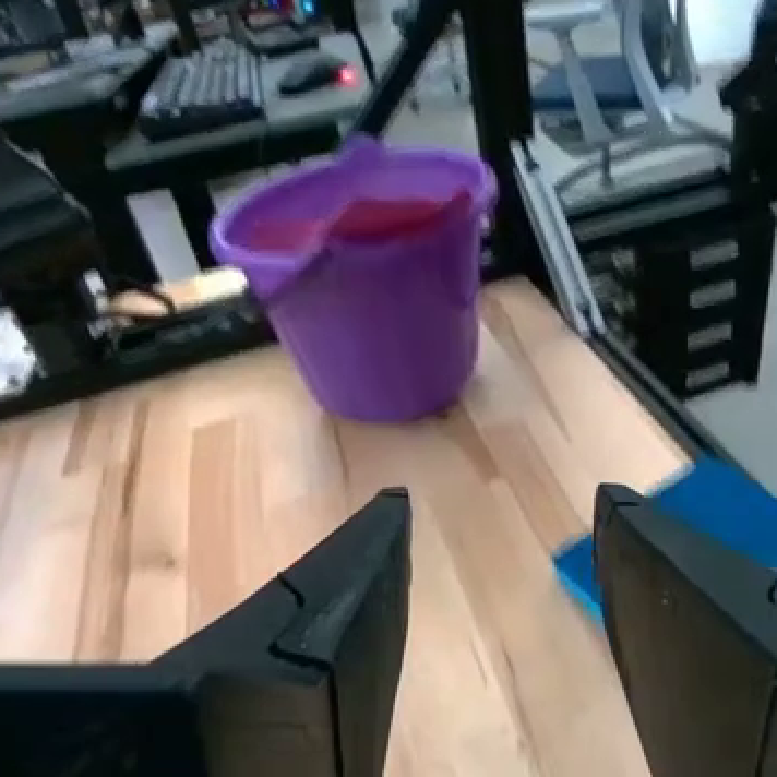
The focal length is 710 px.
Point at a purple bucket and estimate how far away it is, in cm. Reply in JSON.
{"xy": [372, 263], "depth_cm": 37.3}
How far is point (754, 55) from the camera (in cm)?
56.4
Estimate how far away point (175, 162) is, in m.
0.911
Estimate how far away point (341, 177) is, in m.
0.470
